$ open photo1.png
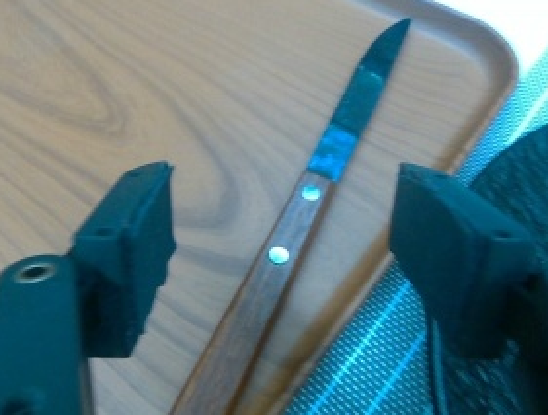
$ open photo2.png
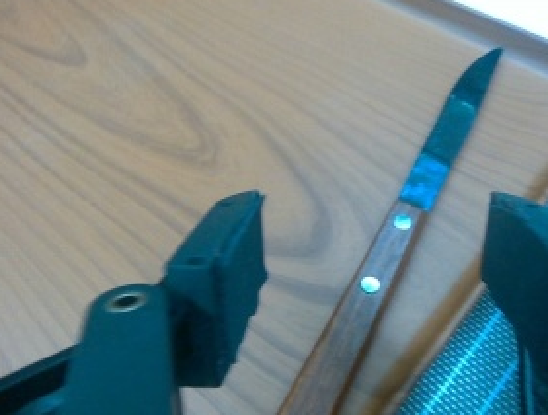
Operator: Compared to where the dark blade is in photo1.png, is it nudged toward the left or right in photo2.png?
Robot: Right
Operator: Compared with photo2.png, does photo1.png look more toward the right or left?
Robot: Right
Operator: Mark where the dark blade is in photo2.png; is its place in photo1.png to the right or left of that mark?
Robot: Left
